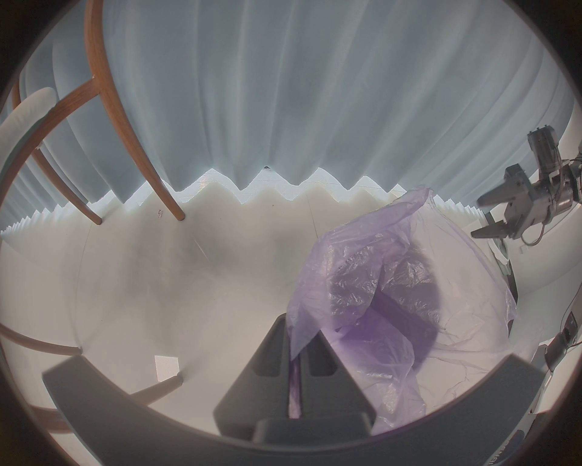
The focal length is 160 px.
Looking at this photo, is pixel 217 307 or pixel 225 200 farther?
pixel 225 200

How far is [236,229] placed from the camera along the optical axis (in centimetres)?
43.3

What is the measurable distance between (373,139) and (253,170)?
0.371 m

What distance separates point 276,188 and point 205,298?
400 mm

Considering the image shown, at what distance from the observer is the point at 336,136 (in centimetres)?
42.8

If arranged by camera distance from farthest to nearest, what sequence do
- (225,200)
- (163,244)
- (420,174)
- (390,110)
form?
1. (420,174)
2. (225,200)
3. (163,244)
4. (390,110)

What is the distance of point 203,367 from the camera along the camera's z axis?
0.265 m

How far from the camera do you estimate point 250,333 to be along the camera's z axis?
0.327 meters

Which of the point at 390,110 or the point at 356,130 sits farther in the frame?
the point at 356,130

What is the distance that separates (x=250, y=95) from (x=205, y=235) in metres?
0.362

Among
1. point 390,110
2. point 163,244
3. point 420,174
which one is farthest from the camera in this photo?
point 420,174

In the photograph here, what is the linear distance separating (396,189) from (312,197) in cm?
48.6

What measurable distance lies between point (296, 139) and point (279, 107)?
0.322ft

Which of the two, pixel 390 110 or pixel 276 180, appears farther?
pixel 276 180

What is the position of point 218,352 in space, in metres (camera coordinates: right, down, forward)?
(-0.169, 0.273, 0.289)

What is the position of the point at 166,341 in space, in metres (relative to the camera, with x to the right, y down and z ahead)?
(-0.302, 0.258, 0.269)

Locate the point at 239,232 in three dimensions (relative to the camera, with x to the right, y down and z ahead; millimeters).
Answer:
(-145, -6, 431)

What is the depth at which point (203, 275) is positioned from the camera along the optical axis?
0.362 metres

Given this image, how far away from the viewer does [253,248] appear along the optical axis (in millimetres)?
418

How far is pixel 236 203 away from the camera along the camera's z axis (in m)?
0.470

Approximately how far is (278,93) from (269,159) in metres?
0.216

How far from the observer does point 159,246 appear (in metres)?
0.364

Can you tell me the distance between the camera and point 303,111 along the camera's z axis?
321 mm
